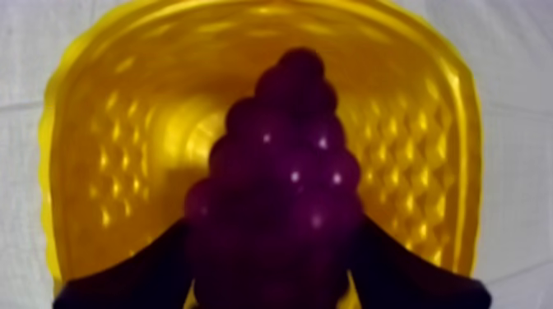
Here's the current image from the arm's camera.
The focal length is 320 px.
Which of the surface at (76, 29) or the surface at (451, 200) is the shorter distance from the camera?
surface at (451, 200)
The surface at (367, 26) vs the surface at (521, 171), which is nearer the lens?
surface at (367, 26)
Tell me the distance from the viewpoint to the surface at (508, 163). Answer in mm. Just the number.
245
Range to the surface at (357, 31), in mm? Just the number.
139
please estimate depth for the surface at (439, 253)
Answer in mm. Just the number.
150
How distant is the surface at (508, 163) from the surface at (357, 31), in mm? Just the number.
214
